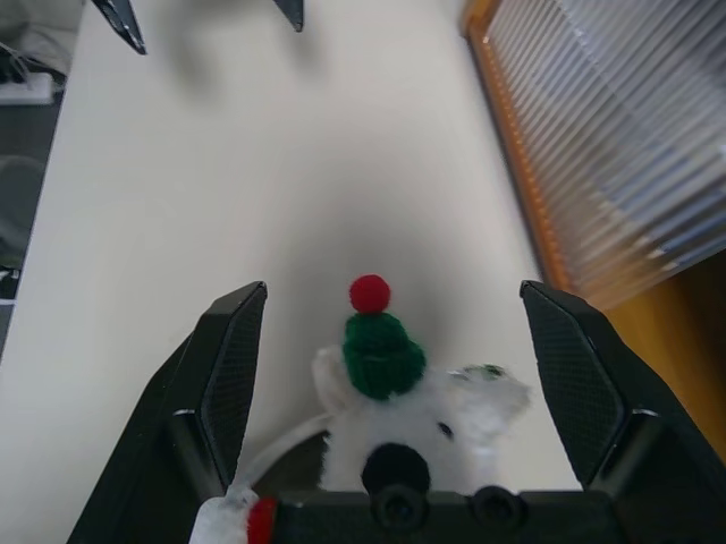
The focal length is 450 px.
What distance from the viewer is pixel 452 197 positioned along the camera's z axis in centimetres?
32.4

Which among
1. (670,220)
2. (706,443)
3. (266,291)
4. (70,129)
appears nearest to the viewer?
(706,443)

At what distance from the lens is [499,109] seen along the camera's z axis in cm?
35.4

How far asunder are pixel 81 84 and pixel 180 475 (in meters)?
0.33

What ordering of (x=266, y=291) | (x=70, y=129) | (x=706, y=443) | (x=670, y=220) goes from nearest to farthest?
(x=706, y=443) < (x=266, y=291) < (x=670, y=220) < (x=70, y=129)

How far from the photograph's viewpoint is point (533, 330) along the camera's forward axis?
0.11 meters

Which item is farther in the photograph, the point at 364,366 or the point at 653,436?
the point at 364,366

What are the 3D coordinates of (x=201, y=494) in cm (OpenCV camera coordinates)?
(-2.7, 3.8, 7.6)

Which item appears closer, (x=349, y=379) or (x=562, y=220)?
(x=349, y=379)

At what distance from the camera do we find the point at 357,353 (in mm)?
140

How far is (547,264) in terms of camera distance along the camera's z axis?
0.972ft

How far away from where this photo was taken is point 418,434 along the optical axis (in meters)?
0.14

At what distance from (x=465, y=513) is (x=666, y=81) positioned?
240 millimetres

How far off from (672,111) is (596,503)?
0.725 ft

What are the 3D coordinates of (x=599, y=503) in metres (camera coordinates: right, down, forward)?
(0.034, 0.033, 0.062)

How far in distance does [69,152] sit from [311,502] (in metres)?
0.31

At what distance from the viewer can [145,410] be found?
6.9 centimetres

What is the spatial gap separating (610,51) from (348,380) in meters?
0.24

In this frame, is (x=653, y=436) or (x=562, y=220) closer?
(x=653, y=436)

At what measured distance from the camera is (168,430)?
0.218ft

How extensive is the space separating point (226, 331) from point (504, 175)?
305 mm

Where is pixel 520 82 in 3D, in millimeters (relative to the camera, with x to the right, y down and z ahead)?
(123, -142, 334)

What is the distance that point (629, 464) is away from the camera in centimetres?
7.1
